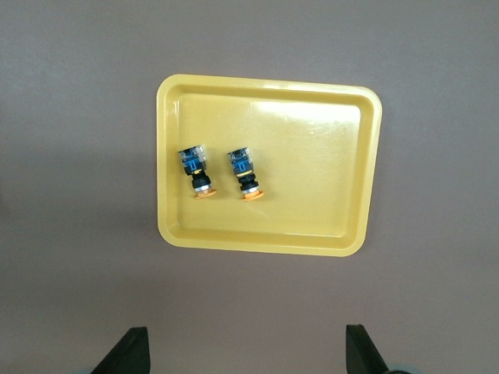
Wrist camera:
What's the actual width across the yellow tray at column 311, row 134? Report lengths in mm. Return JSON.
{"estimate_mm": 328}
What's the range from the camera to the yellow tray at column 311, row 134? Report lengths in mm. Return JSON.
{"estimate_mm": 525}
